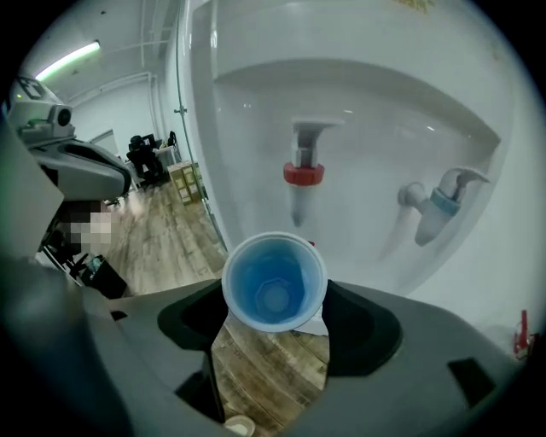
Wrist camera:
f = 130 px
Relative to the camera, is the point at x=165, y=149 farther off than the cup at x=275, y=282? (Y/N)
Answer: Y
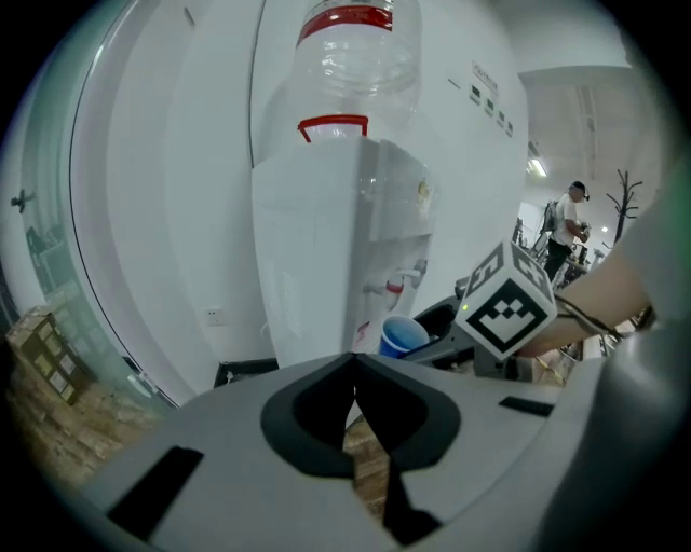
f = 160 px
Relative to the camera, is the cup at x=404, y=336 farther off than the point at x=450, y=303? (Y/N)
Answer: Y
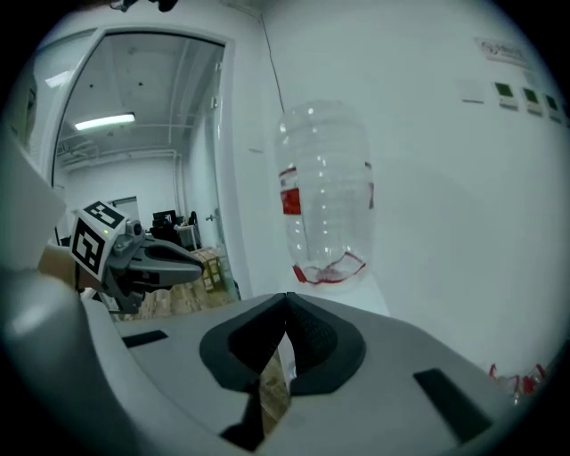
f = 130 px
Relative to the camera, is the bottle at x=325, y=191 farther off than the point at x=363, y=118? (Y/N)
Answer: N
